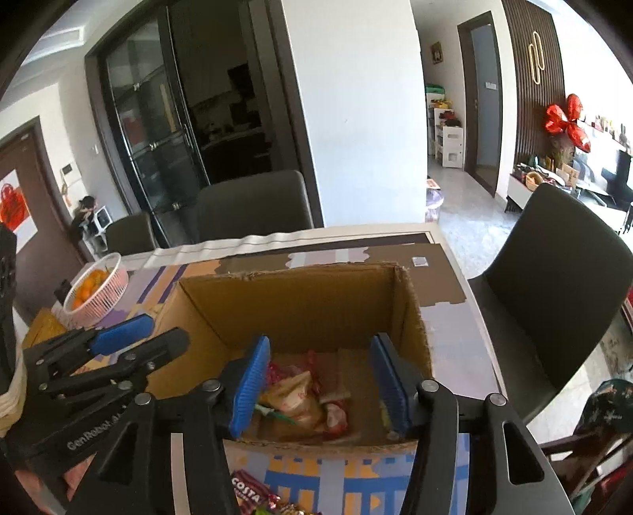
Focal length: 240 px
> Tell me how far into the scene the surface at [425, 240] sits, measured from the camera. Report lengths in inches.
18.5 inches
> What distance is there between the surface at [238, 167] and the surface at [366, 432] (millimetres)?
3540 millimetres
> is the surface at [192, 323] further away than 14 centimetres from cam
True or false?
True
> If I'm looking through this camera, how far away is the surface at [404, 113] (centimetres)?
93.4 centimetres
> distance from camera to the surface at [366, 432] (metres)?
0.220 metres
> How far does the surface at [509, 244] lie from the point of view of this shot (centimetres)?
51.5 centimetres
